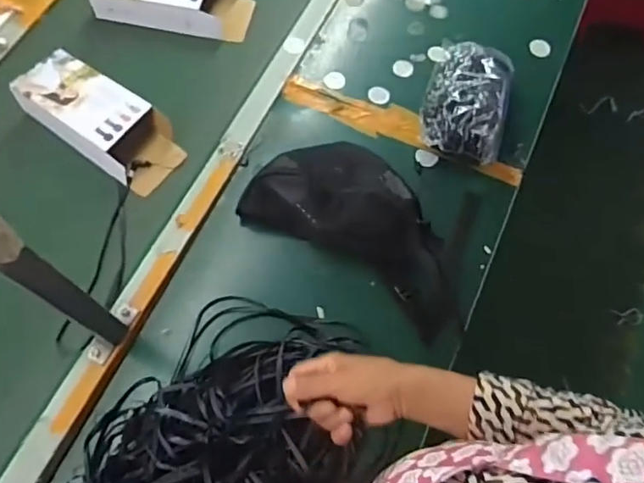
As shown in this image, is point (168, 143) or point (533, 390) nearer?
point (533, 390)

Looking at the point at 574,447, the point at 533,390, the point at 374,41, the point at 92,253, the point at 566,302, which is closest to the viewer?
the point at 574,447

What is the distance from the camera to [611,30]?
1715mm

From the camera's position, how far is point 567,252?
163.2cm

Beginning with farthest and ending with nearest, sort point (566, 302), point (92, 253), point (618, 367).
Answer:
1. point (566, 302)
2. point (618, 367)
3. point (92, 253)

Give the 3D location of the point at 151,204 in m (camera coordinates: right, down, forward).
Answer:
(-0.250, -0.054, 0.803)

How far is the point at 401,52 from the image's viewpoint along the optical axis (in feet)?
2.973

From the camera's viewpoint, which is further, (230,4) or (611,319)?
(611,319)

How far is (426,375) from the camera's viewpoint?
46.2 centimetres

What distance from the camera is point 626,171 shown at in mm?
1547

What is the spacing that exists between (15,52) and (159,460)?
27.64 inches

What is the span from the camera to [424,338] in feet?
2.248

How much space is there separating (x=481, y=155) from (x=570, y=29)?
1.115ft

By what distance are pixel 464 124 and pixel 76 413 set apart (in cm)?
63.6

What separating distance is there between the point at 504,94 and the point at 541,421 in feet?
1.689

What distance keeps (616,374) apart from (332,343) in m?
1.155

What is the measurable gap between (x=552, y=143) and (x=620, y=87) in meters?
0.273

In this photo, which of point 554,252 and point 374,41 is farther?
point 554,252

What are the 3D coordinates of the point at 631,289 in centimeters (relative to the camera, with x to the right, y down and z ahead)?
(87.1, 13.5, 147.2)

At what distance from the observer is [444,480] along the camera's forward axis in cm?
34.0

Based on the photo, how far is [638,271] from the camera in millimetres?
1469

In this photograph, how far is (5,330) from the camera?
75.8 cm

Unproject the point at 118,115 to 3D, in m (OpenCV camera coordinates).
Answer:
(-0.292, -0.180, 0.789)
